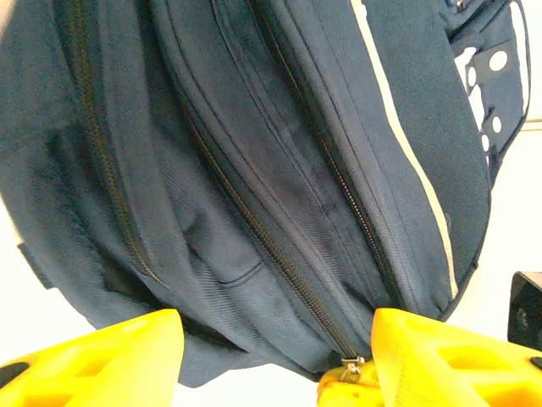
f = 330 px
Depth-wise, of the spot at (406,372) and the spot at (340,270), the nearer is the spot at (406,372).
Depth-wise, of the spot at (241,289) and the spot at (412,345), the nearer is the spot at (412,345).
Depth-wise, of the spot at (229,342) and the spot at (206,251), the nearer is the spot at (206,251).
Measured from the camera, the spot at (261,304) is 14.3 cm away.
The distance separating the spot at (261,304) and the spot at (241,289) is roughly 1.2 cm.
